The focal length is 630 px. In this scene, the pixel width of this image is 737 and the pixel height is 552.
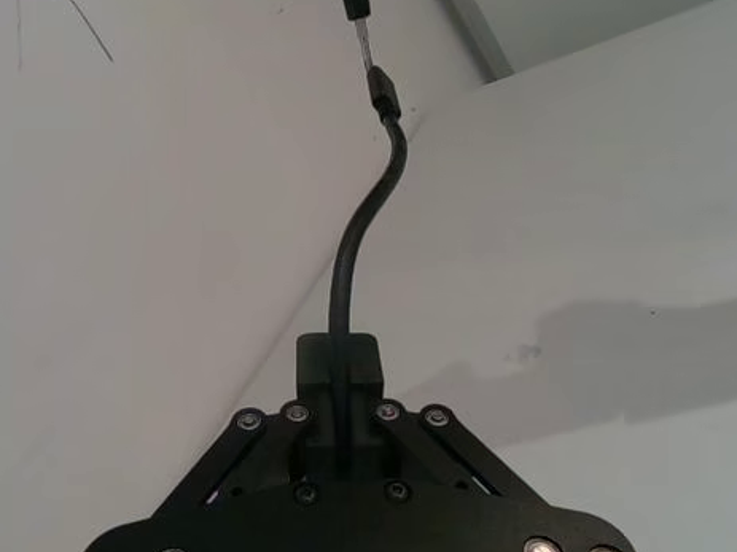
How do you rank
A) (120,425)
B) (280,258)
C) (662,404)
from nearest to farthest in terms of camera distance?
(662,404), (120,425), (280,258)

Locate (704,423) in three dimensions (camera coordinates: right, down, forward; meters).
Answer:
(0.190, 0.084, 0.365)

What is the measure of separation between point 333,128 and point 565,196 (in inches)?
13.01

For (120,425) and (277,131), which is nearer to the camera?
(120,425)

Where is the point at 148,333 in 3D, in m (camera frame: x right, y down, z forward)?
(-0.201, 0.052, 0.556)

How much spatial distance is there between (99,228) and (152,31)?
201 millimetres

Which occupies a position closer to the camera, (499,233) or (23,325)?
(23,325)

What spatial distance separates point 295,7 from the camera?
76.3 cm

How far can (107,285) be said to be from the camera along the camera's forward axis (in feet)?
1.742

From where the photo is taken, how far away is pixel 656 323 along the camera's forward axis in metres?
0.436

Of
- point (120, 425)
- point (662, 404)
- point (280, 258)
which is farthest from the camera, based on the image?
point (280, 258)

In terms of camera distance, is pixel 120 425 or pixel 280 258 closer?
pixel 120 425

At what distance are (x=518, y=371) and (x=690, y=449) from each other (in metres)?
0.130

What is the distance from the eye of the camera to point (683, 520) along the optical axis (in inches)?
12.95

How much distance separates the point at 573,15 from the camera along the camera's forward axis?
3.018 feet

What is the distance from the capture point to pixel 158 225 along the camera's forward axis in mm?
585

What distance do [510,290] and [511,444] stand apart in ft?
0.524

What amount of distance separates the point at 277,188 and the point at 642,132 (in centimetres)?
37.7

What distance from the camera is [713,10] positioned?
0.768 metres

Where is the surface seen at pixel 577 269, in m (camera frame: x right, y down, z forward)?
(0.165, -0.004, 0.515)

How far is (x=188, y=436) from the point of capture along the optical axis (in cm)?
56.7

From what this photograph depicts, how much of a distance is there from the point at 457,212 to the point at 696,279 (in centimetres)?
27.2

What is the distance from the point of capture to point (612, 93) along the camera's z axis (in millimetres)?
721
